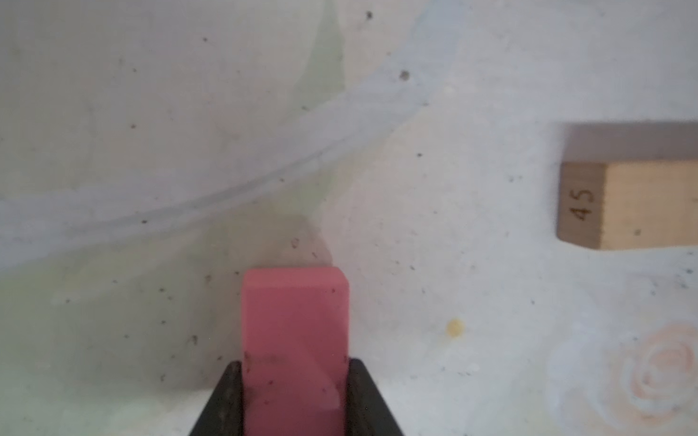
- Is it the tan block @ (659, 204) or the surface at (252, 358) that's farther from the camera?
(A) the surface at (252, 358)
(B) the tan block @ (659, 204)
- B
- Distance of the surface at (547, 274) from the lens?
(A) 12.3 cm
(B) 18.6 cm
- A
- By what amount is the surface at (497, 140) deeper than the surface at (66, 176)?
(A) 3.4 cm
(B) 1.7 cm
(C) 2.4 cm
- A
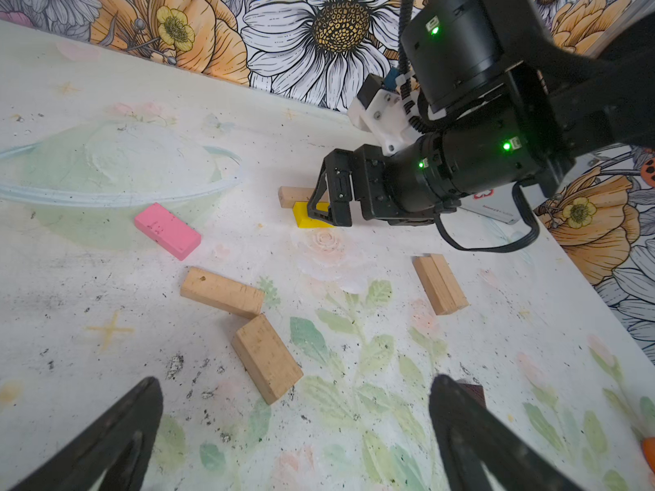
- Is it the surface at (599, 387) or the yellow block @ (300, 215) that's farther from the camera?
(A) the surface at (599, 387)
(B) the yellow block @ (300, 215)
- A
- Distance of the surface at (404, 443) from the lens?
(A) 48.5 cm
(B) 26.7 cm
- B
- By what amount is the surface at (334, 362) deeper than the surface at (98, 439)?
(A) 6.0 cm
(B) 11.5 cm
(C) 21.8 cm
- C
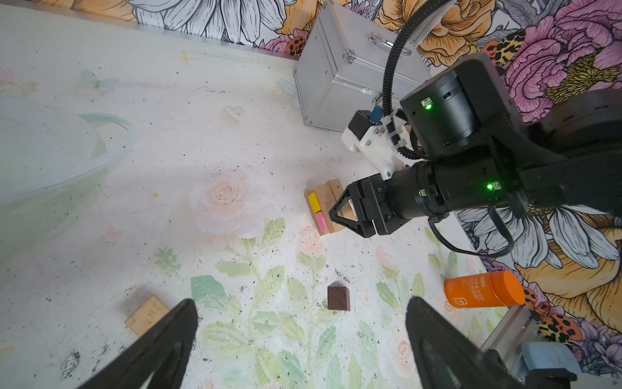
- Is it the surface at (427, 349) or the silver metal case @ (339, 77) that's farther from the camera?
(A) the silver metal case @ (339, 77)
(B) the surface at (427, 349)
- A
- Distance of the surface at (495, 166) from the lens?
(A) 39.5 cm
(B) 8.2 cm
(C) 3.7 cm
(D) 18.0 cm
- D
